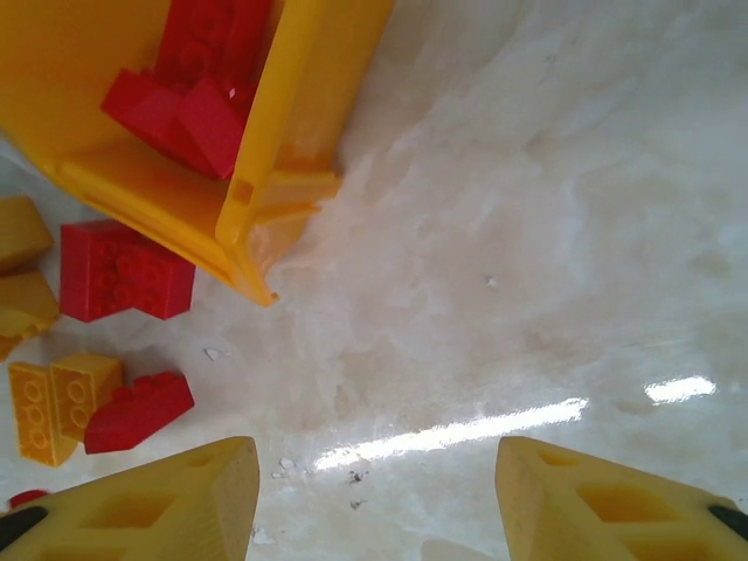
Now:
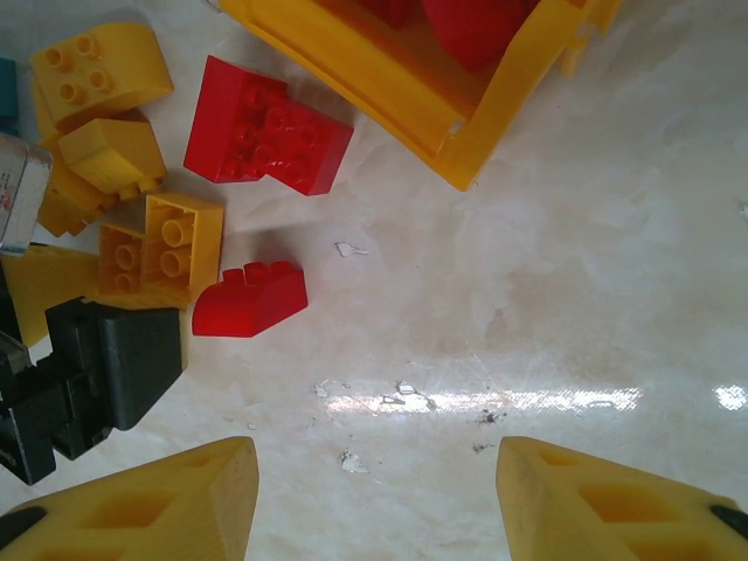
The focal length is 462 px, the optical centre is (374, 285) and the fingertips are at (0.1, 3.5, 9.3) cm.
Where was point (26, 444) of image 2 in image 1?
out of view
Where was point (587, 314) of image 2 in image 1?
[404, 380]
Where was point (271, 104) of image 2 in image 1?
[120, 253]
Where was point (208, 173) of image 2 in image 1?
[79, 315]
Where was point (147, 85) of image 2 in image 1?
[28, 245]
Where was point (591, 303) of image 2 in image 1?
[405, 370]
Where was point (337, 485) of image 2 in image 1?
[253, 559]
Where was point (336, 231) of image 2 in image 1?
[202, 340]
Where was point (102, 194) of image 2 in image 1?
[6, 338]
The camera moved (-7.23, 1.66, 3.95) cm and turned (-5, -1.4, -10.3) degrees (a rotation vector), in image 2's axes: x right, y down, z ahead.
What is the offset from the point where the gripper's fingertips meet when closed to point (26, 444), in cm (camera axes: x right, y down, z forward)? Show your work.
In image 1: out of view, so can't triangulate
Depth by eye ≈ 16.8 cm
Right of the camera ≈ -12.9 cm
Down from the camera ≈ 5.9 cm
Offset = (right, down, depth) − fingertips = (-12.9, 5.9, 16.8) − (0.1, 3.5, 9.3) = (-13.0, 2.4, 7.5) cm
Between the fingers? no
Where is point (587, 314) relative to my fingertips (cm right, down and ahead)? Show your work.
In image 1: (404, 380)
Lens distortion: small
Without the rotation = (404, 380) rotated by (5, 1.4, 10.3) degrees = (401, 344)
Parallax in x = 401 − 587 = -186 px
Pixels from centre = 401 − 374 = 27 px
Depth = (focal length × move right − pixels from centre × move ahead) / parallax = (462 × (-7.23) − 27 × 3.95) / (-186) = (-3340.26 − 106.65) / (-186) = -3446.91 / (-186) = 18.5 cm
Right of the camera = (x − centre x) × depth / focal length = (587 − 374) × 18.5 / 462 = 8.5 cm
Down from the camera = (y − centre y) × depth / focal length = (314 − 285) × 18.5 / 462 = 1.2 cm
Offset = (right, down, depth) − fingertips = (8.5, 1.2, 18.5) − (0.1, 3.5, 9.3) = (8.4, -2.3, 9.2) cm
Between the fingers? no
